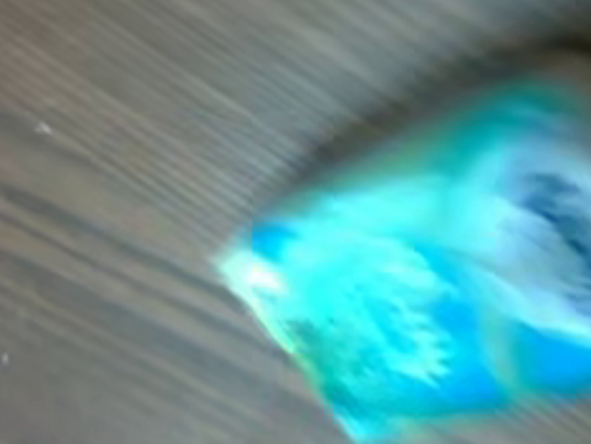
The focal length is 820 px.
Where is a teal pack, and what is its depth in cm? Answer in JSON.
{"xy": [468, 281], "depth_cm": 13.4}
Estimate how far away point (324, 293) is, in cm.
14.6
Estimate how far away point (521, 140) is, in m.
0.12
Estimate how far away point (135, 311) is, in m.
0.21
